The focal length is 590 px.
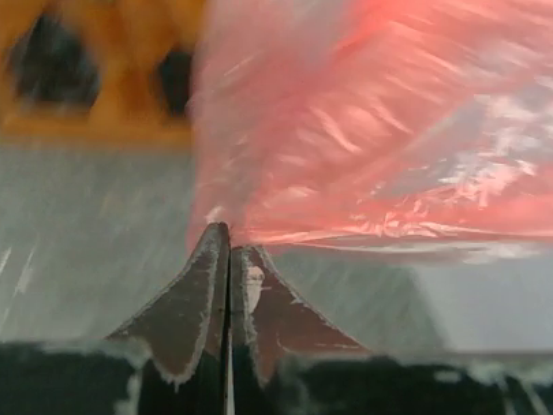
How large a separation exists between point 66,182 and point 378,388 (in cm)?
56.9

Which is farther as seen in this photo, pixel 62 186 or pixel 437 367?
pixel 62 186

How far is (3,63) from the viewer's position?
52.0 centimetres

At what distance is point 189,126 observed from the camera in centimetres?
64.5

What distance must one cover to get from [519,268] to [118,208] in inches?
22.21

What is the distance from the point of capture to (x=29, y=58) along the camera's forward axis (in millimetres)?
521

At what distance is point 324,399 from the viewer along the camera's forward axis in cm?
3.2

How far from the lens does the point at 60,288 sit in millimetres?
511

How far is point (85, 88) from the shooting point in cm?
55.4

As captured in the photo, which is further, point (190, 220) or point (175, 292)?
point (190, 220)

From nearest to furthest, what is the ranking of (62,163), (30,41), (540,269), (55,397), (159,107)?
1. (55,397)
2. (30,41)
3. (62,163)
4. (159,107)
5. (540,269)

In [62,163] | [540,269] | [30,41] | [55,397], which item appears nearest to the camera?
[55,397]

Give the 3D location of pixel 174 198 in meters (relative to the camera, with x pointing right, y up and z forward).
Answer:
(-0.114, 0.010, 0.646)

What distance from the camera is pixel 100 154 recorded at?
602mm

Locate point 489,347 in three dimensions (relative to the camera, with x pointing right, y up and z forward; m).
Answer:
(0.303, -0.199, 0.882)

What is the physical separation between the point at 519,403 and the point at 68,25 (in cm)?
60.2

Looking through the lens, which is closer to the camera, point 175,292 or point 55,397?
point 55,397

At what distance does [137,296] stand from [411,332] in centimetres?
42.5

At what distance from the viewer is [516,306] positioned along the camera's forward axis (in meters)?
0.853

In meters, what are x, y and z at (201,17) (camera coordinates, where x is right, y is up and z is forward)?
(-0.099, 0.250, 0.752)

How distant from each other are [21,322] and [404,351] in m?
0.508

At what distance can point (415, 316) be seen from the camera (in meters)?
0.857

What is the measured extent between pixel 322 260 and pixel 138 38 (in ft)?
1.182
